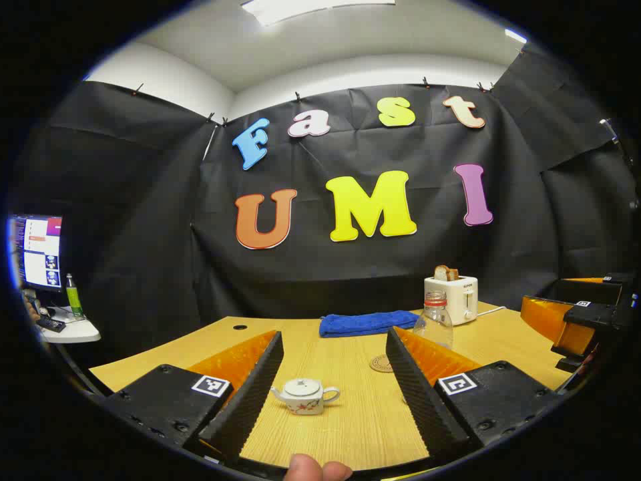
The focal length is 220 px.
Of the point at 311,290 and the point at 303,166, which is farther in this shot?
the point at 303,166

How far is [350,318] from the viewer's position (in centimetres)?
68.3

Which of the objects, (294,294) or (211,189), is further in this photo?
(211,189)

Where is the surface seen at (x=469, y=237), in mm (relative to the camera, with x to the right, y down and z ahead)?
(583, -17, 693)

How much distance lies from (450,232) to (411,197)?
0.22 m

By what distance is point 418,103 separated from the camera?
85.8 cm

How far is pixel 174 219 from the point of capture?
860 millimetres

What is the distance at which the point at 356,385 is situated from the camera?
30.6cm

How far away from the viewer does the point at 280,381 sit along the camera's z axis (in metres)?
0.33

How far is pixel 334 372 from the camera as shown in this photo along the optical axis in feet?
1.20

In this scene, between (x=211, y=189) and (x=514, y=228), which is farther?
(x=211, y=189)

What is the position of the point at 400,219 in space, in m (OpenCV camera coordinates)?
(0.303, -0.093, 0.769)

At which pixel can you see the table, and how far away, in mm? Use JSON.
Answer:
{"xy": [339, 355], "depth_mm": 452}

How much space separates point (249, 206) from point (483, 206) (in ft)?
3.37

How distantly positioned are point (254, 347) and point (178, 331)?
0.95 metres

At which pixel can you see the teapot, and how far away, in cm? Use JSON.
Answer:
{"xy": [304, 396], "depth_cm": 19.9}

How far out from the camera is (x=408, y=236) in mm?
752

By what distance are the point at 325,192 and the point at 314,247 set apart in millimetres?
263

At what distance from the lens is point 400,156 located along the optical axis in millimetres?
829
